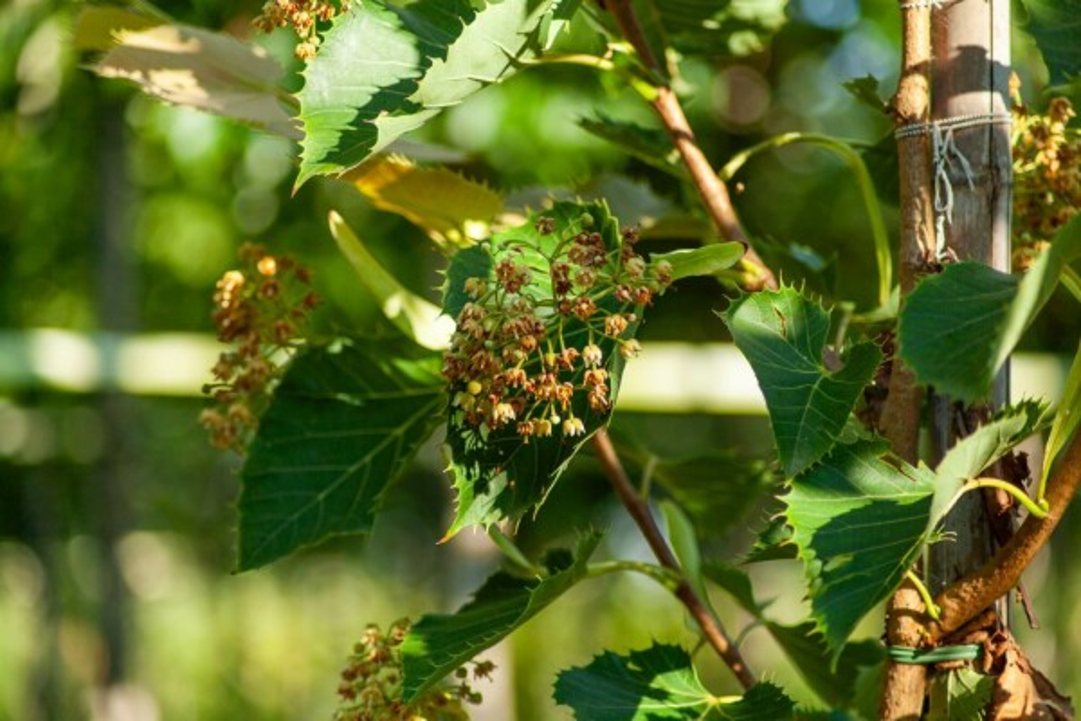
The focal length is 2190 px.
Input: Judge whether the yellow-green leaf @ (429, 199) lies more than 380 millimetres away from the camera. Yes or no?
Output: Yes.
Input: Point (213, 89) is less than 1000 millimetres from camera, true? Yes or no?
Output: Yes.
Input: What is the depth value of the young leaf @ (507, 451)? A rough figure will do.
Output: 751 millimetres.
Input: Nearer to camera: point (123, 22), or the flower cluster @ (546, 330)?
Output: The flower cluster @ (546, 330).
